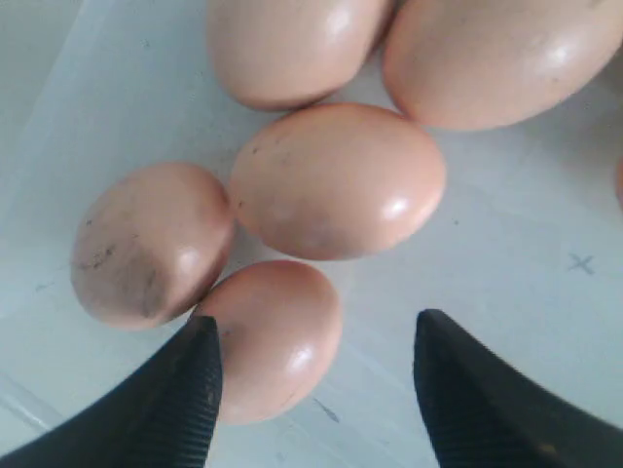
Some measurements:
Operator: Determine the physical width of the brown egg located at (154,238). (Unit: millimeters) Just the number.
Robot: 53
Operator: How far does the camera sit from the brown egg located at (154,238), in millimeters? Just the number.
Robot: 133
